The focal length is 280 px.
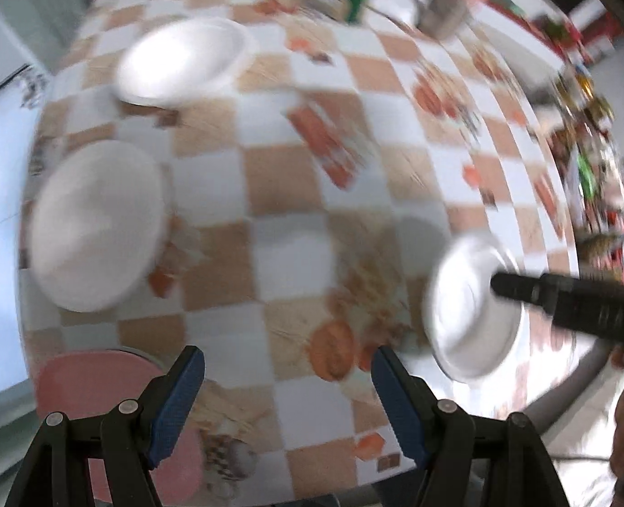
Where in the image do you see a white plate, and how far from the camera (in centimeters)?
(97, 224), 18.8 centimeters

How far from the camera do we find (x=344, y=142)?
0.243 m

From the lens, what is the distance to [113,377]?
16.2 centimetres

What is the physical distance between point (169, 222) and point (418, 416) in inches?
8.40

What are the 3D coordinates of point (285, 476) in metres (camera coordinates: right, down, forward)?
(-0.019, 0.198, 0.189)

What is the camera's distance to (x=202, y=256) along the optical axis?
8.10 inches

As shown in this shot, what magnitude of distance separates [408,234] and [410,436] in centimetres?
20.2

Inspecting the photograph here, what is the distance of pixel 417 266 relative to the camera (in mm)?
240

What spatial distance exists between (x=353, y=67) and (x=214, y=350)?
31.9cm

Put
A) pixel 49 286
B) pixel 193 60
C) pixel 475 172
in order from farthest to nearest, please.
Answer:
pixel 475 172, pixel 193 60, pixel 49 286

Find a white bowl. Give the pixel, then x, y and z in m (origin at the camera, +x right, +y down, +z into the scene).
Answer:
[183,61], at (-0.131, -0.212, 0.225)

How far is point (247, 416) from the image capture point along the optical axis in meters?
0.193

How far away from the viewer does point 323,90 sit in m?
0.249

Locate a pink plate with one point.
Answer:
(90,390)

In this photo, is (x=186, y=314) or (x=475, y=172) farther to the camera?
(x=475, y=172)

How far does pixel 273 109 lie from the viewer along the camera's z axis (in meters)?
0.235

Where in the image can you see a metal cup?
(446, 9)

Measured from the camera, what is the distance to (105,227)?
0.190m

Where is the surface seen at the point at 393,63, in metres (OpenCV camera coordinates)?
(0.105, -0.236, 0.277)

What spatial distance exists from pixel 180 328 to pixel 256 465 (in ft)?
0.450

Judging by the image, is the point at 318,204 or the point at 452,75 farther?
the point at 452,75
